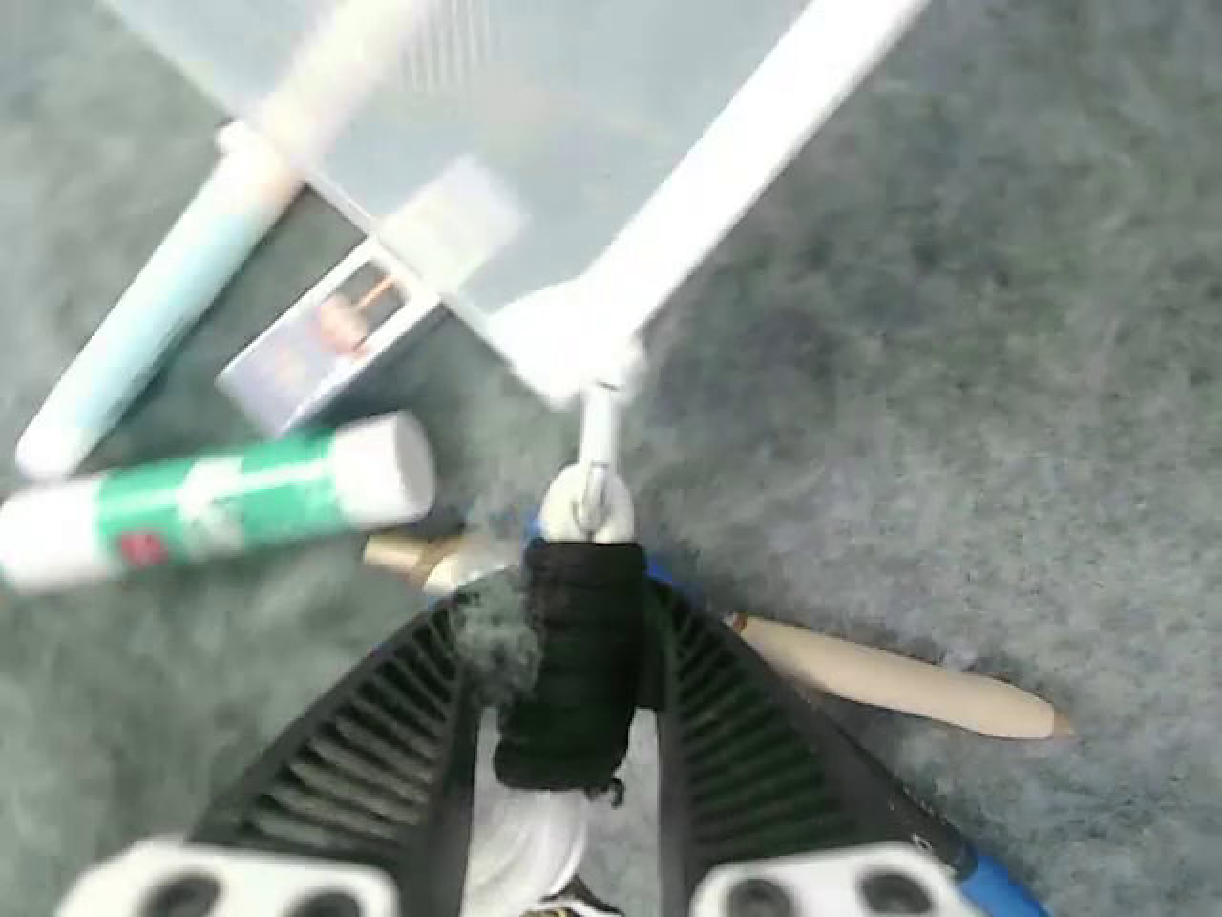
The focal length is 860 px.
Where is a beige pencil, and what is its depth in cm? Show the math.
Position in the image: (896, 677)
Endpoints: (892, 710), (906, 656)
Size in pixels = sqrt((906 - 892)^2 + (710 - 656)^2) = 56 px
True size ≈ 1.1 cm
Depth = focal length * true size / size in pixels = 860 * 1.1 / 56 = 16.9 cm
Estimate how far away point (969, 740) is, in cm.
17.9
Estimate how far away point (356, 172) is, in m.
0.16
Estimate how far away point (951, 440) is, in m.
0.16
